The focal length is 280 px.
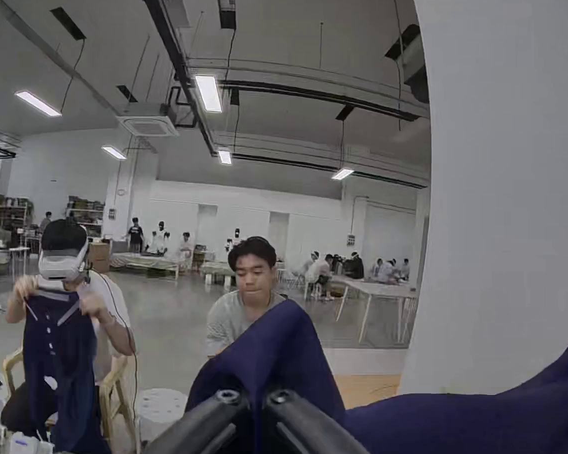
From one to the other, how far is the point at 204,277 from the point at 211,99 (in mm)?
4715

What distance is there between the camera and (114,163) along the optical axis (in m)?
7.167

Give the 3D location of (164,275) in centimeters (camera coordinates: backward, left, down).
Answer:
(-690.8, 312.7, 123.4)

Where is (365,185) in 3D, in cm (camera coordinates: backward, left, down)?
(-789.5, -231.0, -120.3)

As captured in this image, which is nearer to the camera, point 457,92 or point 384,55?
point 457,92

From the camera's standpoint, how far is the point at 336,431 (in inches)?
2.55

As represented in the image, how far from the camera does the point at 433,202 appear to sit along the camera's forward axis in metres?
1.301

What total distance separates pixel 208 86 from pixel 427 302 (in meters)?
3.845

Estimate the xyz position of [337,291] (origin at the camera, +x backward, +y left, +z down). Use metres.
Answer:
(-6.546, -1.289, 1.515)

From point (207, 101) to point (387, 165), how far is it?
560.2cm

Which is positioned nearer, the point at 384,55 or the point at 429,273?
the point at 429,273

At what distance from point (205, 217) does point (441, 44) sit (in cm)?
702.1

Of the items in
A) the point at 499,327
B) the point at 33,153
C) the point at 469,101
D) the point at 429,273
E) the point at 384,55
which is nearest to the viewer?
the point at 499,327

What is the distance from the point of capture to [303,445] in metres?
0.062

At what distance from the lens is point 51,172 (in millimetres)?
6614

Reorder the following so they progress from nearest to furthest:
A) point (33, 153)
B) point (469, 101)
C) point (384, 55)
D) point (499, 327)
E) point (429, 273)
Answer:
point (499, 327) → point (469, 101) → point (429, 273) → point (384, 55) → point (33, 153)

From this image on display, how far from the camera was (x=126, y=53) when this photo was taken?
15.850 ft

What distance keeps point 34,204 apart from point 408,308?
393.03 inches

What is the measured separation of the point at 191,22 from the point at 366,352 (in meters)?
6.158

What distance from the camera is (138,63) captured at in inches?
205.47

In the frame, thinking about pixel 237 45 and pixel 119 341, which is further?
pixel 237 45

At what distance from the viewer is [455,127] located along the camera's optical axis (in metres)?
1.141

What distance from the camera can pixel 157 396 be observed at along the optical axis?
1162 millimetres
